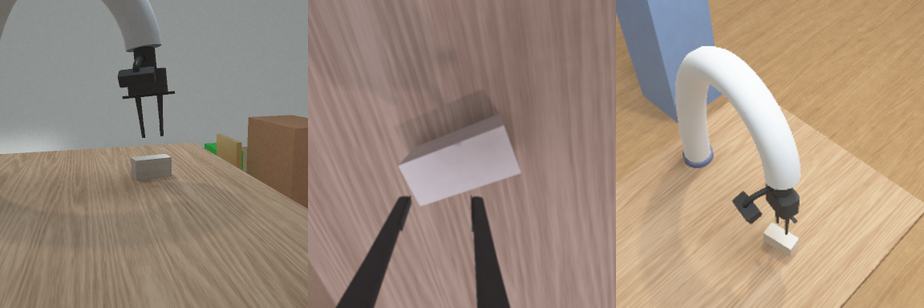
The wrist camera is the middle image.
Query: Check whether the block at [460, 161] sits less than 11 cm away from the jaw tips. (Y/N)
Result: Y
